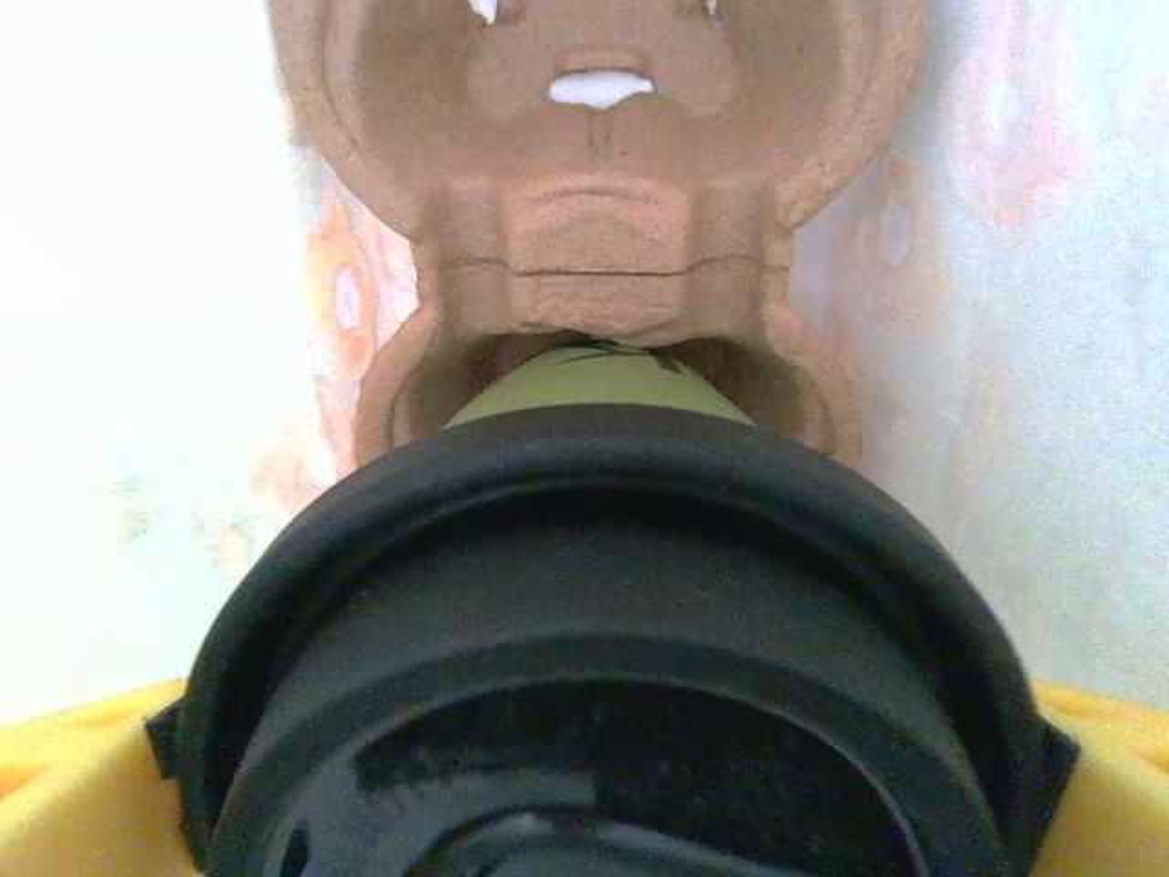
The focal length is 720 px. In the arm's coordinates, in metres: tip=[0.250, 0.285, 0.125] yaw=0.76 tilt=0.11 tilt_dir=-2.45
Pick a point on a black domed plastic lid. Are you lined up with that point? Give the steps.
Black domed plastic lid: at (603, 640)
Going straight down, the gripper lands at: (629, 388)
Offset right in the image ~ 0.004 m
Offset up in the image ~ 0.035 m, after correcting for the viewing angle (in raw pixels, the point is below the landing spot)
Image right, in the arm's axes = (cos(yaw), sin(yaw)) = (cos(0.76), sin(0.76)) = (0.725, 0.689)
Image up, in the arm's axes = (-sin(yaw), cos(yaw)) = (-0.689, 0.725)
Move = offset right * image right + offset up * image up = 0.004 * (0.725, 0.689) + 0.035 * (-0.689, 0.725) = (-0.021, 0.028) m
New position = tip + move = (0.250, 0.285) + (-0.021, 0.028) = (0.229, 0.313) m
Distance to move = sqrt((-0.021)**2 + 0.028**2) = 0.035 m
Lined up (within 0.02 m)? 0.035 >= 0.02, so no
